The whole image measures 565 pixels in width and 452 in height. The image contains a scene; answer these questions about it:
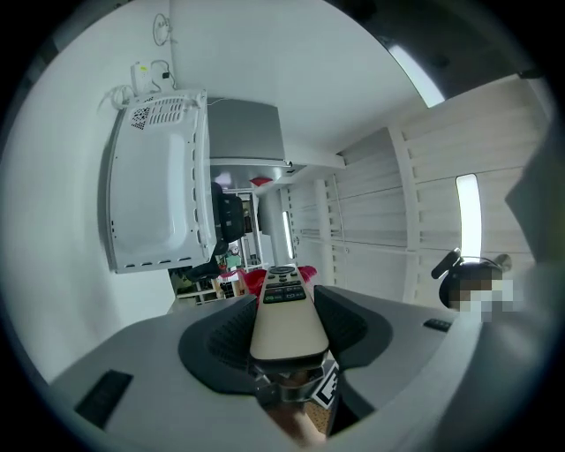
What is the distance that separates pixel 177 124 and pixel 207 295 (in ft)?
12.49

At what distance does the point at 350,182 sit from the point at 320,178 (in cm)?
63.3

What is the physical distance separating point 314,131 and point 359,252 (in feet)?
6.21

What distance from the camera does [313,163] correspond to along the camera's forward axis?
1686 mm

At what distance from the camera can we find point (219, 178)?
0.87m

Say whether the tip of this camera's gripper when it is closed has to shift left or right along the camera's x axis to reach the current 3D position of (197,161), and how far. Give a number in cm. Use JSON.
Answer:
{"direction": "left", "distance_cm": 19.8}

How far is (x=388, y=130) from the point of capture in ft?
3.67

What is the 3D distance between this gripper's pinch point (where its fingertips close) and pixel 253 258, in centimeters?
409.0

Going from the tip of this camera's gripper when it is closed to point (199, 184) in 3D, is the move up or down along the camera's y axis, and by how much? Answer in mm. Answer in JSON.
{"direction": "up", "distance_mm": 139}

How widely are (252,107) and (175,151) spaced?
90.0cm

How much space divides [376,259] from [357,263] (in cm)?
36.8

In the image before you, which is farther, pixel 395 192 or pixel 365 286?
pixel 365 286

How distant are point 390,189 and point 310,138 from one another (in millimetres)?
1209

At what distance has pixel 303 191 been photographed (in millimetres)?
3195

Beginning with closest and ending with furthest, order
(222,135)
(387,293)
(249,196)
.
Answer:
(222,135) → (387,293) → (249,196)

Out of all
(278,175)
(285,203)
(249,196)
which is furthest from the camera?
(285,203)

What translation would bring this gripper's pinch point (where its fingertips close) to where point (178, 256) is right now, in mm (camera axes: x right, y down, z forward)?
(-227, 15, 120)

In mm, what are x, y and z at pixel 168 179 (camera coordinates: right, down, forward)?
(-222, -85, 200)

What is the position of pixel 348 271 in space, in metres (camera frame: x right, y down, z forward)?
(1.202, 0.895, 2.262)

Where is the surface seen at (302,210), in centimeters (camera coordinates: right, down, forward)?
(47.1, -33.9, 335.7)

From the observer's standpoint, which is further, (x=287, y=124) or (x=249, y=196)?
(x=249, y=196)

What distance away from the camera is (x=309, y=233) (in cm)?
320.8

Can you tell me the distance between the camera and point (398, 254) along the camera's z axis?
1420mm

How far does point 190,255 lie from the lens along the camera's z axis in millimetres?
241

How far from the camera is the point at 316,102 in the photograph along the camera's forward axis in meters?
0.84

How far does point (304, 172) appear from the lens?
6.575 ft
